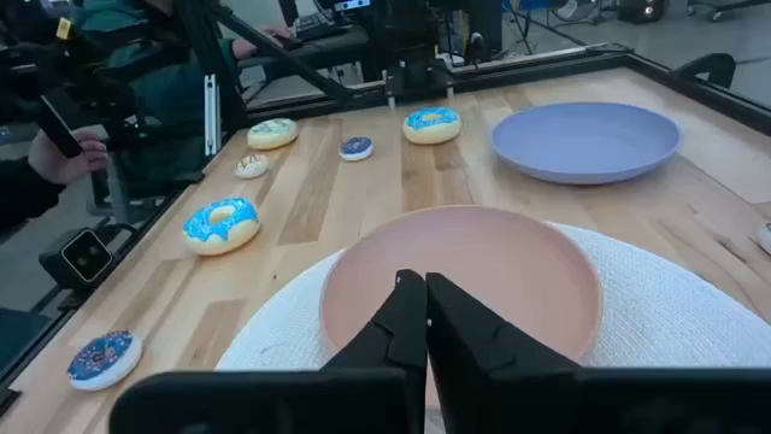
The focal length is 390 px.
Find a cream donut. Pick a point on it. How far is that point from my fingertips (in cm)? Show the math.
Where the fingertips would meet: at (420, 288), depth ≈ 10.9 cm
Cream donut: at (223, 224), depth ≈ 40.6 cm
Forward = object depth - fingertip depth = 40.6 - 10.9 = 29.7 cm
Right of the fingertips ≈ -17.7 cm
Down from the fingertips ≈ -1.5 cm
Straight-line distance = √(forward² + right² + down²) = √(29.7² + (-17.7)² + (-1.5)²) = 34.6 cm
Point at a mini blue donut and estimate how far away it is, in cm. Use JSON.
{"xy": [357, 148], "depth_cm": 55.1}
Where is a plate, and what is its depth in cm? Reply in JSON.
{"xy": [574, 142], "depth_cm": 47.3}
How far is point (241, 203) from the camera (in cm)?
43.6
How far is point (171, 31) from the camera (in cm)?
69.5
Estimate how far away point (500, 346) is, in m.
0.06
